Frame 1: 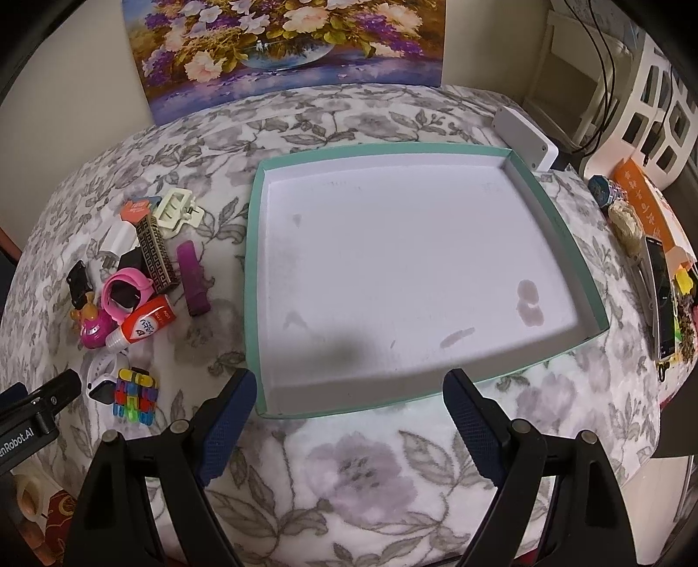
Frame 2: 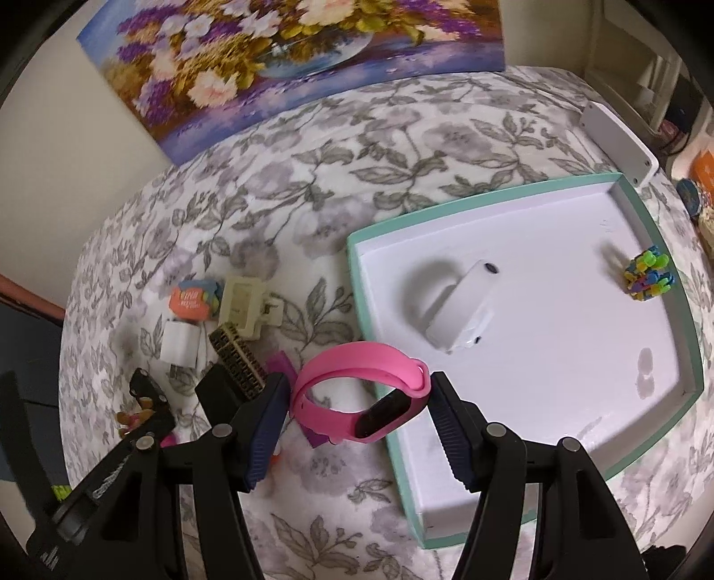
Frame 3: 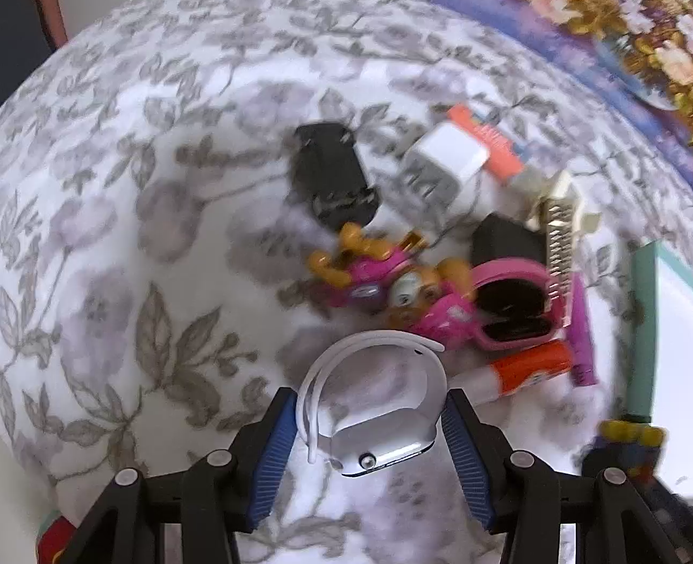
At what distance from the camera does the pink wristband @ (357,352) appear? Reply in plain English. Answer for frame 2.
10.3 centimetres or so.
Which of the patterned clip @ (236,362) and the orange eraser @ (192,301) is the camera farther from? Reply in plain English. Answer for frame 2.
Farther: the orange eraser
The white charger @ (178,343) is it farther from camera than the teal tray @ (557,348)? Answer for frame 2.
yep
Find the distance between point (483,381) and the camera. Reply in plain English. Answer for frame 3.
About 14.8 centimetres.
